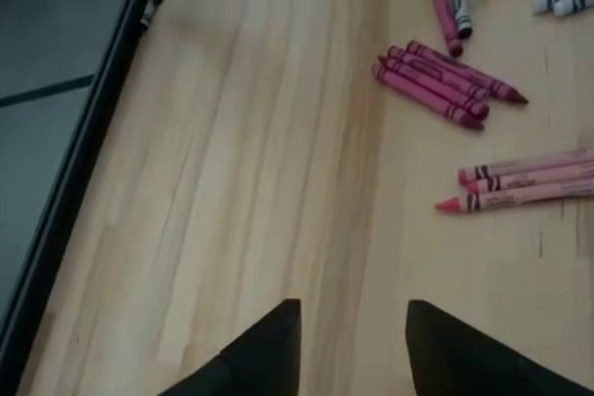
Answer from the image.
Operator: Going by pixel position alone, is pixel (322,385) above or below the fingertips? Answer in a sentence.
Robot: In the image, pixel (322,385) is below the fingertips.
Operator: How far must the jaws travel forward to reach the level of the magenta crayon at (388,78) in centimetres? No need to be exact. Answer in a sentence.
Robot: In the pointing direction, the distance still to close between the jaws and the magenta crayon at (388,78) is 22 cm.
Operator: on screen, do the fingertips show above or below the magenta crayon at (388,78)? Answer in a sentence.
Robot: The fingertips appear below the magenta crayon at (388,78) in the camera image.
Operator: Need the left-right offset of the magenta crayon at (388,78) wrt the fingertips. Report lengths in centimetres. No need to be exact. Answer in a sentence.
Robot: The TCP must translate sideways to align with the magenta crayon at (388,78), by 4 cm to the right.
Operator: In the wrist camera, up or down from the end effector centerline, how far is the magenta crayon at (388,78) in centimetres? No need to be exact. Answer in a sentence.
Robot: In the eye-in-hand camera, the up/down gap between the gripper's aim and the magenta crayon at (388,78) is 6 cm up.
